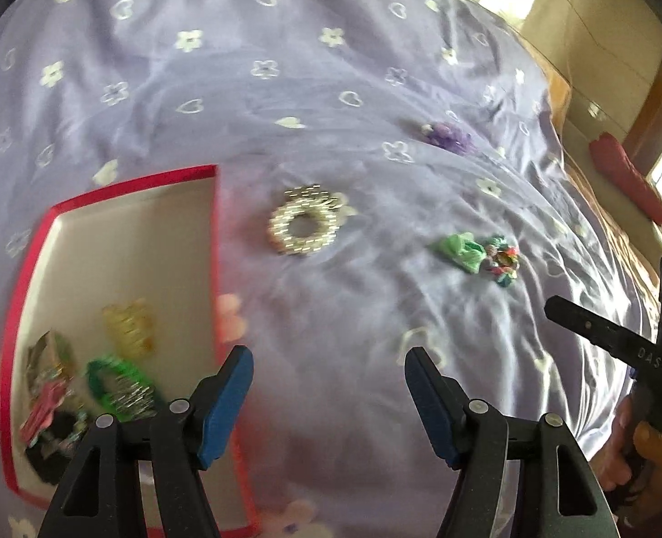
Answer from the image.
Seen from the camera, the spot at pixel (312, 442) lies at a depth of 14 cm.
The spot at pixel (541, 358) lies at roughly 19 cm from the camera.
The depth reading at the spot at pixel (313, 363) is 17 cm.
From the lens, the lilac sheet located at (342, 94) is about 39 cm away.
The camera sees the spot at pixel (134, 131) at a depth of 27 cm.
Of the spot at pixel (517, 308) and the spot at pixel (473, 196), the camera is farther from the spot at pixel (473, 196).
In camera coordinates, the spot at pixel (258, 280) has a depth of 20 cm.
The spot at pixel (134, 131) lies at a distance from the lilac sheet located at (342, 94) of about 32 cm.
